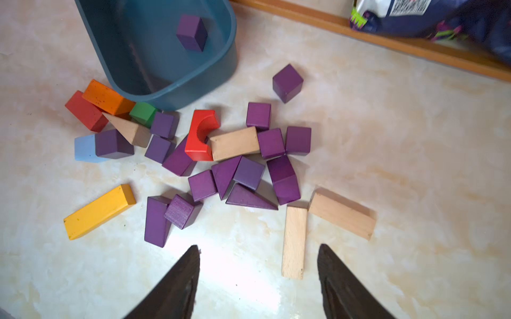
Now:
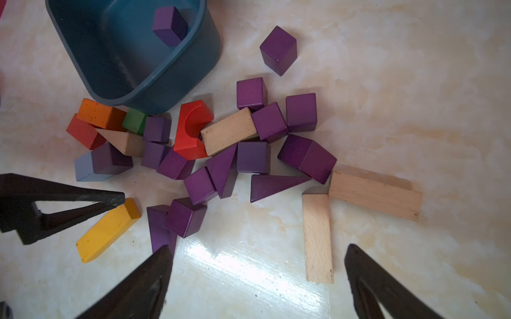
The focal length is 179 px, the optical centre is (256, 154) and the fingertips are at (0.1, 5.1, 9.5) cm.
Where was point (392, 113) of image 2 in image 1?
[365, 154]
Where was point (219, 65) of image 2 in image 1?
[232, 79]
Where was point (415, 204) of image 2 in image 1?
[370, 227]
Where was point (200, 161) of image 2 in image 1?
[204, 163]
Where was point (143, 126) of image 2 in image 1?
[152, 120]
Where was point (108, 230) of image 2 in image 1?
[102, 211]
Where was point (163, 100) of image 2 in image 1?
[177, 101]
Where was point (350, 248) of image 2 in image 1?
[321, 249]
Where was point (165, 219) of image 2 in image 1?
[165, 210]
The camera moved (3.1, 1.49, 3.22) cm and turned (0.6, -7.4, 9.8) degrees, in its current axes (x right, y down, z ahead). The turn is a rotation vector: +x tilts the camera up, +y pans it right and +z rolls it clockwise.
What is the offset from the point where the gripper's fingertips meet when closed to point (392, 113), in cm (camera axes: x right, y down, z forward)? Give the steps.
In image 1: (365, 154)
Lens distortion: small, but non-square pixels can throw off triangulation
Depth ~ 18.3 cm
Right of the camera ~ 14.0 cm
Down from the camera ~ -3.9 cm
From the fingertips = (right, down, depth) - fingertips = (14.0, -3.9, 18.3) - (0.1, 5.1, 9.5) = (13.9, -9.0, 8.8) cm
Between the fingers? no
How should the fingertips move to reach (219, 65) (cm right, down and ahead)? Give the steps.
In image 1: (232, 79)
Lens distortion: small, but non-square pixels can throw off triangulation
Depth ~ 23.9 cm
Right of the camera ~ -5.0 cm
Down from the camera ~ -11.1 cm
From the fingertips = (right, down, depth) - fingertips = (-5.0, -11.1, 23.9) - (0.1, 5.1, 9.5) = (-5.1, -16.2, 14.4) cm
Between the fingers? no
